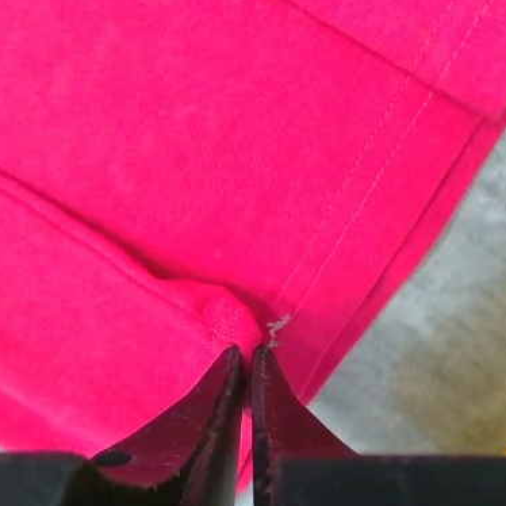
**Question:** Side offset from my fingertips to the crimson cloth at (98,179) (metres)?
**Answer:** Around 0.041 m to the left.

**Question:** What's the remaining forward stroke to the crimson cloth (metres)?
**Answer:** I'd say 0.035 m.

